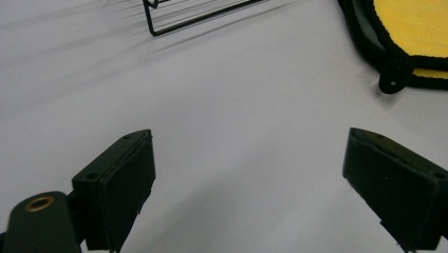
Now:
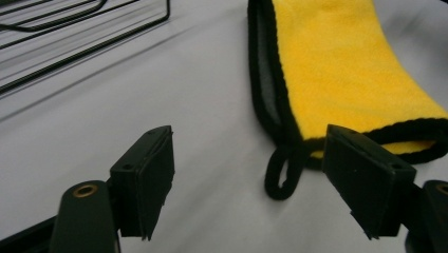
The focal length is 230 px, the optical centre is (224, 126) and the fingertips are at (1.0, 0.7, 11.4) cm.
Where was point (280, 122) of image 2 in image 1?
[385, 49]
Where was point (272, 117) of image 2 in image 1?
[378, 46]
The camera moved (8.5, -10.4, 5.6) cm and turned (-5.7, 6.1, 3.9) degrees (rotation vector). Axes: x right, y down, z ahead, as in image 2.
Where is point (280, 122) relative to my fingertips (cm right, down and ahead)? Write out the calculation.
In image 1: (385, 49)
Lens distortion: small
Without the rotation = (385, 49) rotated by (5.7, -6.1, -3.9) degrees = (350, 19)
Disparity in y = 19 − 122 = -103 px
Pixels from centre = 19 − 126 = -107 px
Depth = (focal length × move down − pixels from centre × move ahead) / disparity = (230 × (-10.4) − (-107) × 5.6) / (-103) = (-2392 − (-599.2)) / (-103) = -1792.8 / (-103) = 17.4 cm
Right of the camera = (x − centre x) × depth / focal length = (280 − 224) × 17.4 / 230 = 4.2 cm
Down from the camera = (y − centre y) × depth / focal length = (122 − 126) × 17.4 / 230 = -0.3 cm
From the fingertips = (right, down, depth) − fingertips = (4.2, -0.3, 17.4) − (1.0, 0.7, 11.4) = (3.2, -1.0, 6.0) cm
Is that point where the fingertips would close? no
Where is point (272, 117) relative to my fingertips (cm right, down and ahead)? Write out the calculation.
In image 1: (378, 46)
Lens distortion: small
Without the rotation = (378, 46) rotated by (5.7, -6.1, -3.9) degrees = (344, 16)
Disparity in y = 16 − 117 = -101 px
Pixels from centre = 16 − 126 = -110 px
Depth = (focal length × move down − pixels from centre × move ahead) / disparity = (230 × (-10.4) − (-110) × 5.6) / (-101) = (-2392 − (-616)) / (-101) = -1776 / (-101) = 17.6 cm
Right of the camera = (x − centre x) × depth / focal length = (272 − 224) × 17.6 / 230 = 3.7 cm
Down from the camera = (y − centre y) × depth / focal length = (117 − 126) × 17.6 / 230 = -0.7 cm
From the fingertips = (right, down, depth) − fingertips = (3.7, -0.7, 17.6) − (1.0, 0.7, 11.4) = (2.7, -1.4, 6.2) cm
Is that point where the fingertips would close? no
